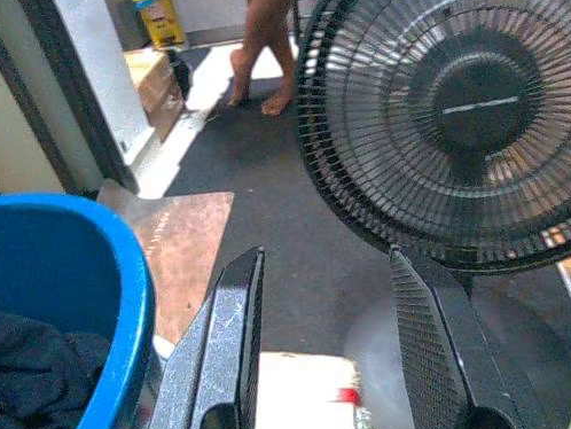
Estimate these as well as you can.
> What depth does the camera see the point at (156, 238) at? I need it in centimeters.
112.3
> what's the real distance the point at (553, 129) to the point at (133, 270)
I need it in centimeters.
37.8
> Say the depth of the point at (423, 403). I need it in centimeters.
8.7
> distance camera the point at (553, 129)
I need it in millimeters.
417
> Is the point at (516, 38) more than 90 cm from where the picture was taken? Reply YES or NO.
NO
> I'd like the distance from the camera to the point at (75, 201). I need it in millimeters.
324
